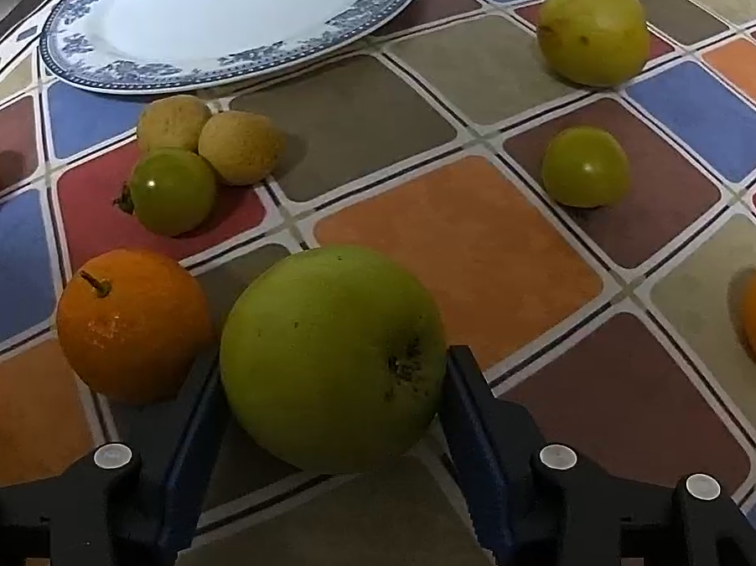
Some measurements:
Prompt: To get to the large green apple, what vertical direction in the photo does the yellow-green fruit at (x=589, y=26) need to move in? Return JSON.
Response: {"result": "down"}

Prompt: Is the large green apple too wide to fit in the gripper, which opens to 7.4 cm? Return JSON.
Response: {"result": false}

Prompt: Which direction, right or left, gets the large green apple over to the yellow-green fruit at (x=589, y=26)? Return JSON.
Response: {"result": "right"}

Prompt: From the camera's viewpoint, does the large green apple sit closer or farther than the yellow-green fruit at (x=589, y=26)? Return JSON.
Response: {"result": "closer"}

